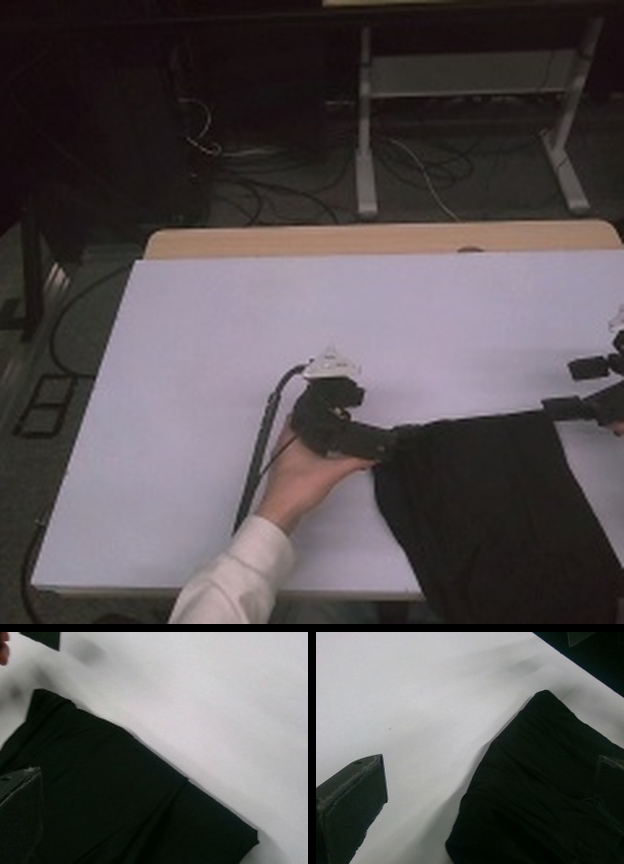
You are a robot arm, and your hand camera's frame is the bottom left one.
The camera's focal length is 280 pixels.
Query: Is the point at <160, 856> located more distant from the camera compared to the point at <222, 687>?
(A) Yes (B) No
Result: (B) No
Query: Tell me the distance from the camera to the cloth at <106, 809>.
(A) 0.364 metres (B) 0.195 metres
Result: (B) 0.195 metres
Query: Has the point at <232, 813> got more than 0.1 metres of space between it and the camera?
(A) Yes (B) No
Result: (A) Yes
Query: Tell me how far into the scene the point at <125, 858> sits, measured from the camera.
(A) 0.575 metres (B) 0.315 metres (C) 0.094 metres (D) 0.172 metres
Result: (D) 0.172 metres
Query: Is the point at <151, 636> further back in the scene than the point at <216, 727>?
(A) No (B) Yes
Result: (B) Yes
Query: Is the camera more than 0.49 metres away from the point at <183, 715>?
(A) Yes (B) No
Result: (B) No
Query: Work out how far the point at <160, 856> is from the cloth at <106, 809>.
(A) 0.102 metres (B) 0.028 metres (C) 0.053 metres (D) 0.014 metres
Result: (C) 0.053 metres
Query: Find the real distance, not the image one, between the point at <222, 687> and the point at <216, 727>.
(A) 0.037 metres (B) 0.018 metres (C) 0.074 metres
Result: (A) 0.037 metres
